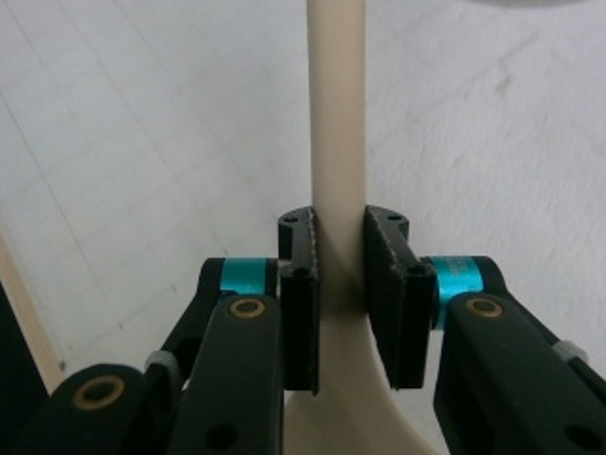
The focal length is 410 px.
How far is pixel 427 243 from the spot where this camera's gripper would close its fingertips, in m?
0.057

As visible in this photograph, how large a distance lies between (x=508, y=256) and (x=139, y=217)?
14.4 cm

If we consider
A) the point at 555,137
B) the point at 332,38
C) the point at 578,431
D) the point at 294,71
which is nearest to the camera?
the point at 578,431

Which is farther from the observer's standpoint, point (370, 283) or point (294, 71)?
point (294, 71)

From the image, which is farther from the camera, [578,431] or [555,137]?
[555,137]

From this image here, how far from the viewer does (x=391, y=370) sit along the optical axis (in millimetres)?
81

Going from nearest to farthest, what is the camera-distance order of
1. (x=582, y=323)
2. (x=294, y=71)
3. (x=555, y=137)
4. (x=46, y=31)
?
(x=582, y=323), (x=555, y=137), (x=294, y=71), (x=46, y=31)

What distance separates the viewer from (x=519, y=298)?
0.144 metres

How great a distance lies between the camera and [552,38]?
0.180 meters

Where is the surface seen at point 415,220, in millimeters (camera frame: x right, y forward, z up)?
(43, 157, 3)

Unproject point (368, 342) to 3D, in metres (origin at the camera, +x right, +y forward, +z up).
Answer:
(0.017, 0.108, -0.030)

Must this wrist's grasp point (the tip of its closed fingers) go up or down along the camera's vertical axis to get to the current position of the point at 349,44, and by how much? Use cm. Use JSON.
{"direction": "up", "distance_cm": 4.9}

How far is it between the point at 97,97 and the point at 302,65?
0.097 metres

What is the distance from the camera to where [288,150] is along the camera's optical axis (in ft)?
0.565

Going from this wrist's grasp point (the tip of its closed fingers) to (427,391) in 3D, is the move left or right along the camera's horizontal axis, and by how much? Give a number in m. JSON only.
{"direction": "right", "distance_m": 0.029}

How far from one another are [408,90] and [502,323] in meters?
0.136

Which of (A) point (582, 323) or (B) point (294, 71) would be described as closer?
(A) point (582, 323)

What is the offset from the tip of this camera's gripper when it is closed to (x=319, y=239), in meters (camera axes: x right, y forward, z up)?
(-0.003, -0.005, 0.003)

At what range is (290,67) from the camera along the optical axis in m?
0.186

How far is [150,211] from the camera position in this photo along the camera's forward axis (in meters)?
0.168

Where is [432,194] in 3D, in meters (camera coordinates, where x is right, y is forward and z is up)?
(0.050, 0.160, 0.013)

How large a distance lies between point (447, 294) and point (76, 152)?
171 millimetres

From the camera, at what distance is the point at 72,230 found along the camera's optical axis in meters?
0.168

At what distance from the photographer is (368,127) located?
173 mm

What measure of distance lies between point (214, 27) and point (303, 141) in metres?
0.078

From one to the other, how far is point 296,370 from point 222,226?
0.094 m

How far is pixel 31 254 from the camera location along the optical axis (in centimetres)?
16.7
